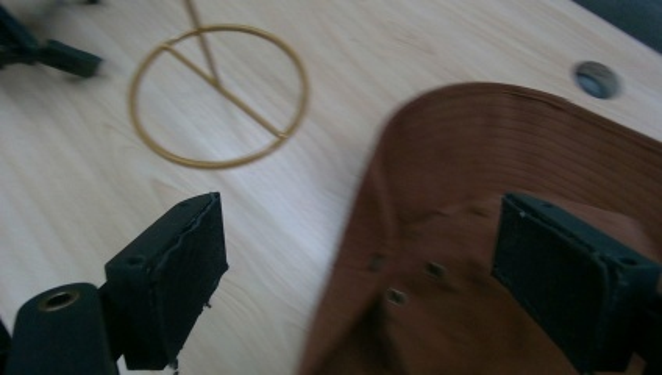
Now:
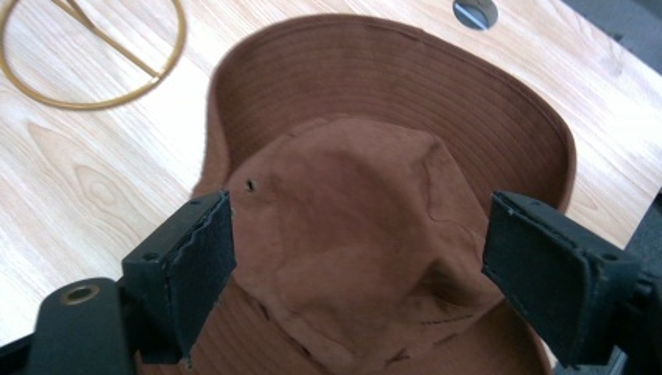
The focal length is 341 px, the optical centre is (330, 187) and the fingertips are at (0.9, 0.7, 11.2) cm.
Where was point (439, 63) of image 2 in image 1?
[583, 134]
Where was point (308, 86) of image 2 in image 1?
[450, 155]
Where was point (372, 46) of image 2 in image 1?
[514, 115]
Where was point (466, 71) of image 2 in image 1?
[614, 142]
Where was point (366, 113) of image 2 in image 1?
[504, 184]
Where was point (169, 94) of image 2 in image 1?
[293, 156]
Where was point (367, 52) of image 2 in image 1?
[509, 121]
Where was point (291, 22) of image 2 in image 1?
[443, 89]
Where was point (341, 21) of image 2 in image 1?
[489, 89]
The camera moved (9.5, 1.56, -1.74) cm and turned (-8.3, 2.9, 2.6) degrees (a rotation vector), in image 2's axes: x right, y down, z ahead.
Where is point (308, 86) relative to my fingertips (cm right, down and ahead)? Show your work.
Same point in image 1: (450, 155)
Lens distortion: small
Corrected for the turn = (450, 155) rotated by (8.3, -2.9, -2.6) degrees = (431, 100)
Shift in x = 431 - 308 = 123 px
Pixels from centre = 431 - 330 = 101 px
Depth = (focal length * move right - pixels from centre * move ahead) / shift = (341 * 9.5 - 101 * (-1.74)) / 123 = (3239.5 - (-175.74)) / 123 = 3415.24 / 123 = 27.8 cm
Right of the camera = (x - centre x) * depth / focal length = (308 - 330) * 27.8 / 341 = -1.8 cm
Down from the camera = (y - centre y) * depth / focal length = (86 - 187) * 27.8 / 341 = -8.2 cm
Offset = (right, down, depth) - fingertips = (-1.8, -8.2, 27.8) - (0.9, 0.7, 11.2) = (-2.7, -8.9, 16.6) cm
Is that point where the fingertips would close? no
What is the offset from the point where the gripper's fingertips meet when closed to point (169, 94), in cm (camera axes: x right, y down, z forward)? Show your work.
Same point in image 1: (293, 156)
Lens distortion: small
Corrected for the turn = (293, 156) rotated by (8.3, -2.9, -2.6) degrees = (272, 107)
Shift in x = 272 - 169 = 103 px
Pixels from centre = 272 - 330 = -58 px
Depth = (focal length * move right - pixels from centre * move ahead) / shift = (341 * 9.5 - (-58) * (-1.74)) / 103 = (3239.5 - 100.92) / 103 = 3138.58 / 103 = 30.5 cm
Right of the camera = (x - centre x) * depth / focal length = (169 - 330) * 30.5 / 341 = -14.4 cm
Down from the camera = (y - centre y) * depth / focal length = (94 - 187) * 30.5 / 341 = -8.3 cm
Offset = (right, down, depth) - fingertips = (-14.4, -8.3, 30.5) - (0.9, 0.7, 11.2) = (-15.3, -9.0, 19.3) cm
Is that point where the fingertips would close? no
